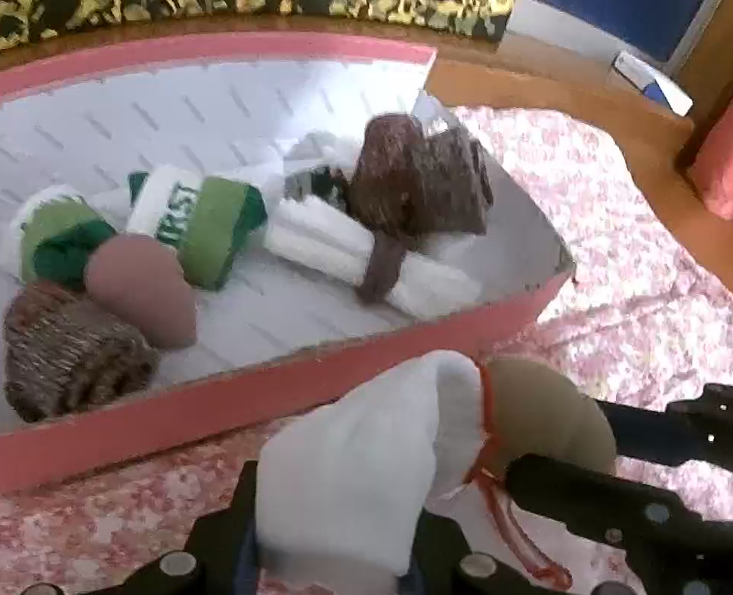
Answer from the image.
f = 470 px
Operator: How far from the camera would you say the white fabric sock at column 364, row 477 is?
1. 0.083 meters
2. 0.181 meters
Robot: 1.
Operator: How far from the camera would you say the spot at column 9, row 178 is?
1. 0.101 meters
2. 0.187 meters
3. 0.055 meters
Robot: 2.
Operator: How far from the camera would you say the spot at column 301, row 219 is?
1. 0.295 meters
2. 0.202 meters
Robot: 2.
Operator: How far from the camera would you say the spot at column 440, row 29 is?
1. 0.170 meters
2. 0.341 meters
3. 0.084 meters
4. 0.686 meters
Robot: 2.
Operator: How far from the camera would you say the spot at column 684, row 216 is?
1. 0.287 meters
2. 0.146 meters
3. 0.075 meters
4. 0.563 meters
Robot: 4.
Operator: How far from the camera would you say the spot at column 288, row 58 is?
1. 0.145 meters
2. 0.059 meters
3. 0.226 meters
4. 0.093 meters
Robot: 3.
